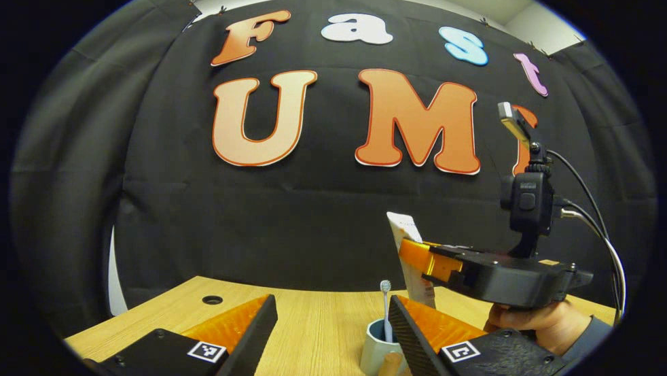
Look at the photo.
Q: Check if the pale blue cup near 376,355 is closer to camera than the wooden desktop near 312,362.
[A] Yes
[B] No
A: [A] Yes
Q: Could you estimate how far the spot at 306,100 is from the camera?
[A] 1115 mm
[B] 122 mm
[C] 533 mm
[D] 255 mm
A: [C] 533 mm
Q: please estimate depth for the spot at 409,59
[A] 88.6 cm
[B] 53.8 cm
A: [B] 53.8 cm
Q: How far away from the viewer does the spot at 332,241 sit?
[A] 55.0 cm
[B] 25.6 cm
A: [A] 55.0 cm
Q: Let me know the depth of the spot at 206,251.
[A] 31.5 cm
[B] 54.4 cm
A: [B] 54.4 cm
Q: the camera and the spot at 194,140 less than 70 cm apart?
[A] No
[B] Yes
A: [B] Yes
